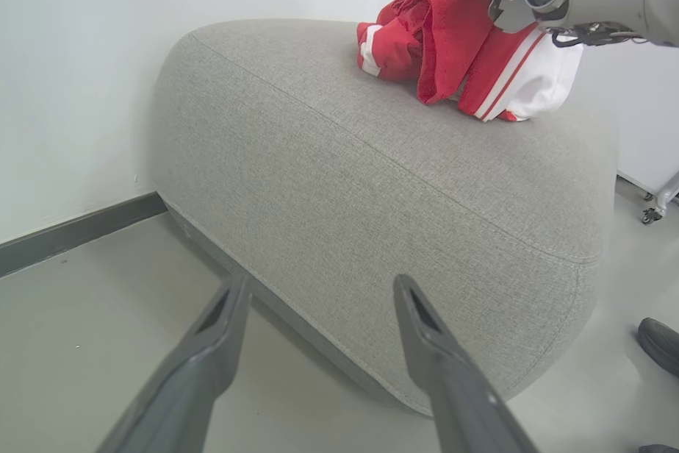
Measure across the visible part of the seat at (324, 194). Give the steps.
Real size ≈ 53.0 cm
Edge pixels: (152, 130), (594, 295)
Apparent size = √((594 - 152)² + (295 - 130)²) = 472 px
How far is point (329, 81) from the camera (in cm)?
37.0
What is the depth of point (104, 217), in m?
0.579
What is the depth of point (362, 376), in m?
0.437
